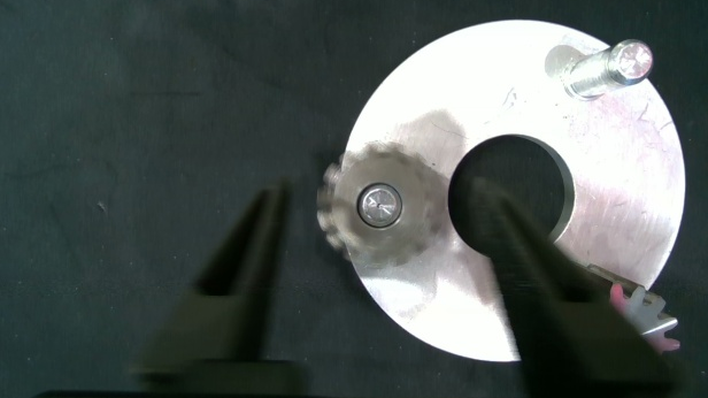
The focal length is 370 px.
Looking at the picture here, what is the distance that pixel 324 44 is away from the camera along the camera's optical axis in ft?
0.491

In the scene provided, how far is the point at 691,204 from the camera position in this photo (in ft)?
0.512

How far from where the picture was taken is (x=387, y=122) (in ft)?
0.477

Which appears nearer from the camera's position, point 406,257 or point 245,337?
point 245,337

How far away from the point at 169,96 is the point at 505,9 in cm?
14.0

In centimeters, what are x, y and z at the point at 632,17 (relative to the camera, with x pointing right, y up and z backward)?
(11.1, 7.2, -14.9)

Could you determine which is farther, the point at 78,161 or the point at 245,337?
the point at 78,161

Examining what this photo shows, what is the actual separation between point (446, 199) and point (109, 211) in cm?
14.1

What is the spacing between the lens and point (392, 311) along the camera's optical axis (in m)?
0.154

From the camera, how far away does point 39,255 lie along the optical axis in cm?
15.9

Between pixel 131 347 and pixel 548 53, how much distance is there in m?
0.213

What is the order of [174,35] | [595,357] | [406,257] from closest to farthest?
[595,357] < [406,257] < [174,35]

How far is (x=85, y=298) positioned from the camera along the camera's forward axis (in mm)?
161

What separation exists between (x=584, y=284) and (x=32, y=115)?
0.206m

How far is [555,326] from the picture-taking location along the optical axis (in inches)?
2.97

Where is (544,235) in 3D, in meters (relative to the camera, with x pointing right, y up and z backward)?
(0.052, -0.010, -0.102)

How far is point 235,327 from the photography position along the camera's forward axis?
0.233ft

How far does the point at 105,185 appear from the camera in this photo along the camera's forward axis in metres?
0.156

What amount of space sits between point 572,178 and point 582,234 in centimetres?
2.3

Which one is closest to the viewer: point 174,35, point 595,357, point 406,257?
point 595,357

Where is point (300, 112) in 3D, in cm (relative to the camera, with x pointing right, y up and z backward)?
(-2.2, 3.6, -15.2)

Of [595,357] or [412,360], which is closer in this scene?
[595,357]

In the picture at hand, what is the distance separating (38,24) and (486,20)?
181 millimetres
